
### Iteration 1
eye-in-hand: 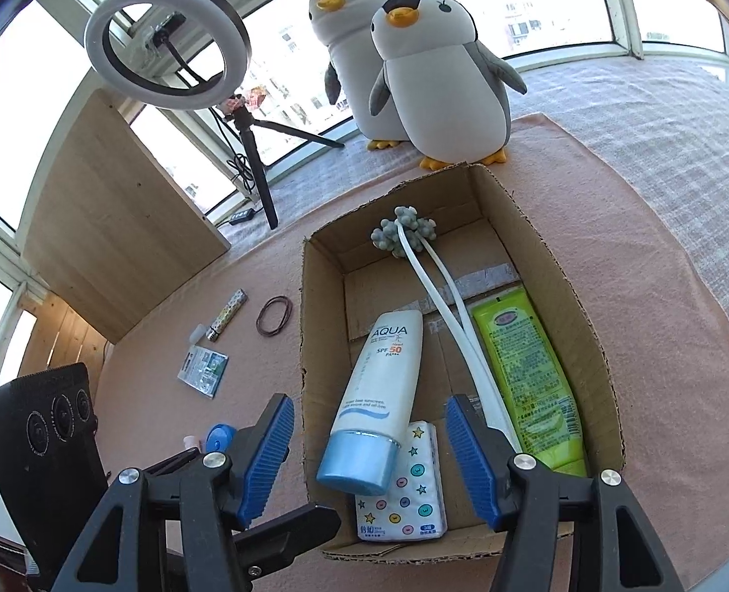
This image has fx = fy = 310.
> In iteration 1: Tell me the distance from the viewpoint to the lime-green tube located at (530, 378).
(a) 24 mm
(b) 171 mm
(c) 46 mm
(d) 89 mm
(b)
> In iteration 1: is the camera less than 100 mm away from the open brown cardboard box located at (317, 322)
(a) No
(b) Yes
(a)

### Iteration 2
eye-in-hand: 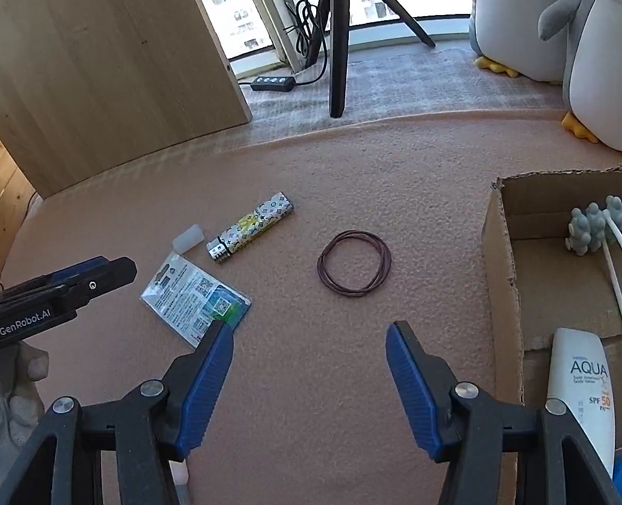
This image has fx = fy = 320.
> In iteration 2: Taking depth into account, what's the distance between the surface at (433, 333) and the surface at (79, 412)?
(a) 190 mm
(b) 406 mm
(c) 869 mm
(a)
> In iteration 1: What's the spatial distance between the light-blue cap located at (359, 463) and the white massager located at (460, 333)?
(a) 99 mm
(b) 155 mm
(a)
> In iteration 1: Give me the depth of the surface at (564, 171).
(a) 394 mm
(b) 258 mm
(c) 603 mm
(b)
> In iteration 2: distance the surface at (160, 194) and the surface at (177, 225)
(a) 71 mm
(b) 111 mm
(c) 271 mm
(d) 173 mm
(a)
